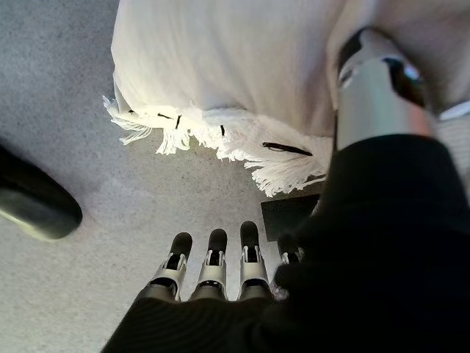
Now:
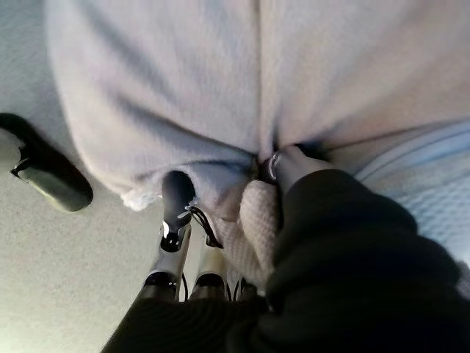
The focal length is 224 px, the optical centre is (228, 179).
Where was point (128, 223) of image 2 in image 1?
[123, 251]
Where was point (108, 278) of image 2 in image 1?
[105, 323]
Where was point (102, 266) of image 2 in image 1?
[96, 310]
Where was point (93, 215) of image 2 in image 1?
[79, 250]
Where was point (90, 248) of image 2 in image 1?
[79, 291]
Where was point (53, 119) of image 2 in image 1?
[18, 139]
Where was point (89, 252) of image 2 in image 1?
[78, 296]
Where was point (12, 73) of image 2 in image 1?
out of view
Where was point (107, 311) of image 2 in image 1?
out of view
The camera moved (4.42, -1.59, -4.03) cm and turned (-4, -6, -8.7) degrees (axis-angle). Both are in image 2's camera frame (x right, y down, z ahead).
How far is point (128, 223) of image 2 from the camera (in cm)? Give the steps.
Match in image 1: (123, 251)
Lens distortion: small
Corrected for the turn = (123, 251) rotated by (4, 6, 8.7) degrees = (144, 218)
Parallax in x = 144 − 128 = 16 px
Pixels from centre = 144 − 228 = -84 px
Depth = (focal length × move right − pixels from centre × move ahead) ÷ parallax = (224 × 4.42 − (-84) × (-4.03)) ÷ 16 = (990.08 − 338.52) ÷ 16 = 651.56 ÷ 16 = 40.7 cm
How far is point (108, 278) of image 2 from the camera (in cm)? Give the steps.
Match in image 1: (105, 323)
Lens distortion: small
Corrected for the turn = (105, 323) rotated by (4, 6, 8.7) degrees = (121, 279)
Parallax in x = 121 − 108 = 13 px
Pixels from centre = 121 − 228 = -107 px
Depth = (focal length × move right − pixels from centre × move ahead) ÷ parallax = (224 × 4.42 − (-107) × (-4.03)) ÷ 13 = (990.08 − 431.21) ÷ 13 = 558.87 ÷ 13 = 43.0 cm
